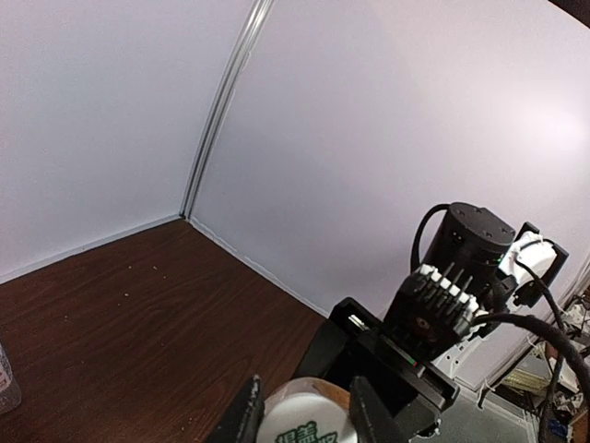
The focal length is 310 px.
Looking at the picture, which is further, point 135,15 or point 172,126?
point 172,126

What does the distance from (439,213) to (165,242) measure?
0.66 metres

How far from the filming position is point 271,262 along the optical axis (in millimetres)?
842

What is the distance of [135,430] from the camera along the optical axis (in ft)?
1.10

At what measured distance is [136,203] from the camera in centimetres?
70.6

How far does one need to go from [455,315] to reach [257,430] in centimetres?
9.8

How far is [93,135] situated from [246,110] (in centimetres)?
39.9

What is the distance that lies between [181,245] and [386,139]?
562 mm

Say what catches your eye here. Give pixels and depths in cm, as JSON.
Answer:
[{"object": "cap", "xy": [309, 423], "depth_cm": 8.2}]

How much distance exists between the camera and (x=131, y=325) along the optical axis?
1.603 ft

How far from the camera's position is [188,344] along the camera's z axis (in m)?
0.51

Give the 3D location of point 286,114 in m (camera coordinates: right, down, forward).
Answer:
(-0.043, -0.284, 0.727)

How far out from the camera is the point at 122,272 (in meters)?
0.58

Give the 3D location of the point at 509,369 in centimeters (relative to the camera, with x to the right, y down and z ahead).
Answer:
(53.9, 36.4, 63.4)

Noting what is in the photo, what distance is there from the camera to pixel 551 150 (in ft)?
1.66

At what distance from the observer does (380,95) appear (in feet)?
2.07

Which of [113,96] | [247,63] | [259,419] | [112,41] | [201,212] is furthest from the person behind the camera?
[201,212]

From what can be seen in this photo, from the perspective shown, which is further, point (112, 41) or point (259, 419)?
point (112, 41)
